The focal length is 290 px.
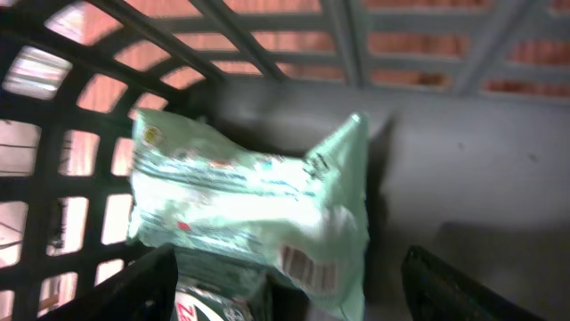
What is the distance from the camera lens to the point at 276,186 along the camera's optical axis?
10.0cm

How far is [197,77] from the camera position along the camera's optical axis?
0.444 ft

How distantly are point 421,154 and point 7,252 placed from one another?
0.545 ft

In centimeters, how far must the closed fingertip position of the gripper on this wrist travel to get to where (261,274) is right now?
1.4

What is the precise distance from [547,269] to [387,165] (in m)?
0.068

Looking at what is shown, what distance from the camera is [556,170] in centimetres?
10.6

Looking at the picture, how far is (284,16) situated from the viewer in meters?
0.079

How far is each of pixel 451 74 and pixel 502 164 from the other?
47mm

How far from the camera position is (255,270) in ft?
0.345

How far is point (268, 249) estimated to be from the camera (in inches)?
4.08

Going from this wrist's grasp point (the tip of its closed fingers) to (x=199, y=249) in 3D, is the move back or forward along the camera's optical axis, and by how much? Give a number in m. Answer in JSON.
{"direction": "forward", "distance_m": 0.021}

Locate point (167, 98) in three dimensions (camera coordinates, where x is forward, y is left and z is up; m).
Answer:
(0.140, 0.058, 0.030)

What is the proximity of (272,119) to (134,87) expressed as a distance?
6.3 cm

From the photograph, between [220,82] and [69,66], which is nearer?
[69,66]

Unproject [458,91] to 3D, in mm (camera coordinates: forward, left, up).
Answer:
(105, -63, 26)

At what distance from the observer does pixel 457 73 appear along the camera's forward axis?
9.2 cm

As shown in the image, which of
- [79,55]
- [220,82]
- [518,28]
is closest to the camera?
[518,28]

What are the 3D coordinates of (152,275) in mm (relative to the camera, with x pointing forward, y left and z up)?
(80, 38, -32)

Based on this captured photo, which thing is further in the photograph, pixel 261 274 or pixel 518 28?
pixel 261 274

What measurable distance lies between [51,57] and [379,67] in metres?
0.112

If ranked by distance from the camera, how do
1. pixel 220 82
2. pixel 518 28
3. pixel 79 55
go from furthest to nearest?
pixel 220 82 > pixel 79 55 > pixel 518 28

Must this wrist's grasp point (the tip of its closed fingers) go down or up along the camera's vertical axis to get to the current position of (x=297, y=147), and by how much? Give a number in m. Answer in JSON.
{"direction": "up", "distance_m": 0.040}

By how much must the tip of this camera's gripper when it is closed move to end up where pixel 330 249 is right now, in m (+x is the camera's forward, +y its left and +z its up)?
(0.004, -0.016, 0.003)

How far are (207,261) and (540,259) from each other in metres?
0.126

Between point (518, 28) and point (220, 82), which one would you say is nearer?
point (518, 28)

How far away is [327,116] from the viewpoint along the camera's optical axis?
0.437ft

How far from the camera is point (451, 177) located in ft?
0.387
